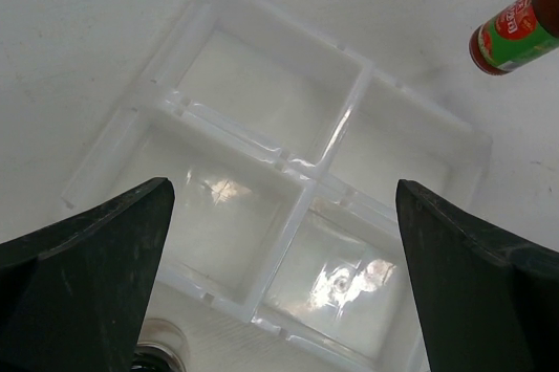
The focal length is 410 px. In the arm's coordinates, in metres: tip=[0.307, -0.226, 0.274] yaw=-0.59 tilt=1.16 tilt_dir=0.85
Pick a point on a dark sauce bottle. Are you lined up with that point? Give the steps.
Dark sauce bottle: at (541, 13)
Where the gripper would land, going straight down: (218, 227)
Offset right in the picture ~ 0.222 m
Offset up in the picture ~ 0.155 m
Picture right, in the arm's axes = (cos(yaw), sin(yaw)) = (cos(-0.59), sin(-0.59)) = (0.831, -0.556)
Picture up, in the arm's axes = (-sin(yaw), cos(yaw)) = (0.556, 0.831)
Move = offset right * picture right + offset up * picture up = 0.222 * (0.831, -0.556) + 0.155 * (0.556, 0.831) = (0.271, 0.005) m
Target = tip + move = (0.307, -0.226) + (0.271, 0.005) = (0.578, -0.221) m
Length of the move = sqrt(0.271**2 + 0.005**2) = 0.271 m
Lined up (within 0.02 m)? 0.271 >= 0.02, so no
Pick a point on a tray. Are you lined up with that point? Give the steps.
Tray: at (232, 13)
Where the gripper would land, going straight down: (218, 227)
Offset right in the picture ~ -0.001 m
Offset up in the picture ~ 0.196 m
Picture right, in the arm's axes = (cos(yaw), sin(yaw)) = (cos(-0.59), sin(-0.59)) = (0.831, -0.556)
Picture up, in the arm's axes = (-sin(yaw), cos(yaw)) = (0.556, 0.831)
Move = offset right * picture right + offset up * picture up = -0.001 * (0.831, -0.556) + 0.196 * (0.556, 0.831) = (0.108, 0.163) m
Target = tip + move = (0.307, -0.226) + (0.108, 0.163) = (0.415, -0.063) m
Length of the move = sqrt(0.108**2 + 0.163**2) = 0.196 m
Lined up (within 0.02 m)? 0.196 >= 0.02, so no
